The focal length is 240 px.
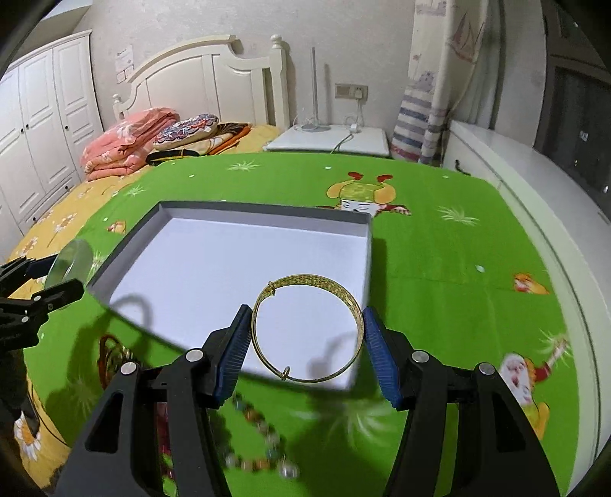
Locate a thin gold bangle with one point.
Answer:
[345, 296]

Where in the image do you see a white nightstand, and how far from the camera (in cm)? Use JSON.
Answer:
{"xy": [332, 143], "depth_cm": 92.5}

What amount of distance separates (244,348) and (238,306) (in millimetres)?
110

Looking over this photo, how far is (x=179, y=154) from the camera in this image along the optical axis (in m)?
0.90

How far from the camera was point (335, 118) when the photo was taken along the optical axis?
1153 millimetres

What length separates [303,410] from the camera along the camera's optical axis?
0.14 meters

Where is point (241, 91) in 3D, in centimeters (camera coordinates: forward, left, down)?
(109.6, 38.0, -93.7)

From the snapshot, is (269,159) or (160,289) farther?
(269,159)

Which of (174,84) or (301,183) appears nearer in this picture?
(301,183)

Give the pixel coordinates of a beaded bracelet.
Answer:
[265,462]

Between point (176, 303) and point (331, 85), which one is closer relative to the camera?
point (176, 303)

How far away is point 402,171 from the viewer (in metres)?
0.38

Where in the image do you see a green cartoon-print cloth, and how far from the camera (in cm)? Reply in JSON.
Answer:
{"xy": [438, 267], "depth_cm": 21.9}

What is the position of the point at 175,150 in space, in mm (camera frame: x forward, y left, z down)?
(911, 625, -481)

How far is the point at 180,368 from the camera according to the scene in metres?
0.06

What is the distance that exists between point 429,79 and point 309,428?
105.2 cm

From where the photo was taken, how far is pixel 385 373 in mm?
72

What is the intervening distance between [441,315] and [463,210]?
0.653ft

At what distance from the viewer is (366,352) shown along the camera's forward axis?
16.5cm

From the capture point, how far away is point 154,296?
0.21 metres

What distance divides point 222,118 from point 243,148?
49.1cm
